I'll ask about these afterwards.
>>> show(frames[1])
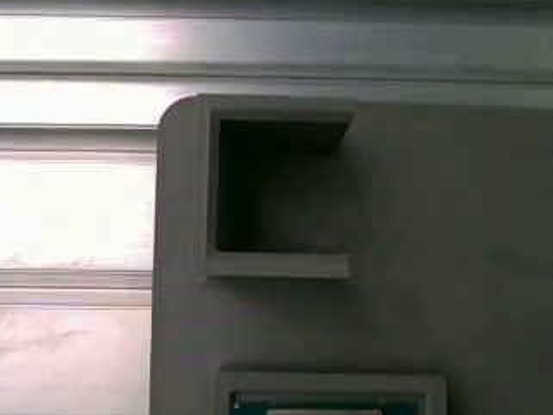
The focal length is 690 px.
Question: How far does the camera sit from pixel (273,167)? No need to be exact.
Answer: It's roughly 182 millimetres from the lens.

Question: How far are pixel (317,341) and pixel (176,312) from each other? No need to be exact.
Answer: Just about 38 millimetres.

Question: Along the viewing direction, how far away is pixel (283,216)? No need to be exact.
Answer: It's roughly 181 millimetres from the lens.

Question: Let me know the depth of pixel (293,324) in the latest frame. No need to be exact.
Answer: Looks like 179 millimetres.

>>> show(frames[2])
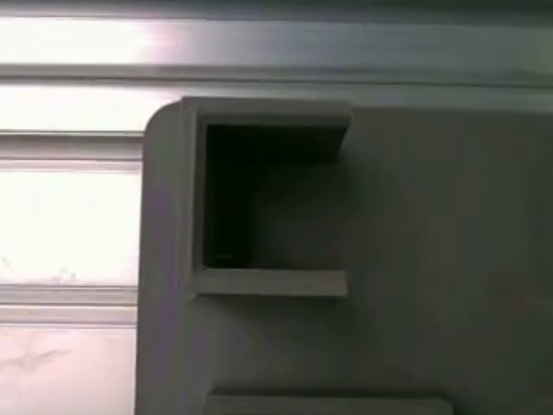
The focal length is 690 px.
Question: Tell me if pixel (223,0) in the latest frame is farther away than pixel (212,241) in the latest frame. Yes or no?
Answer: yes

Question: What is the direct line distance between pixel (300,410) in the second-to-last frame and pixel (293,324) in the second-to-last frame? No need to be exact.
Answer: Around 23 millimetres, point to point.

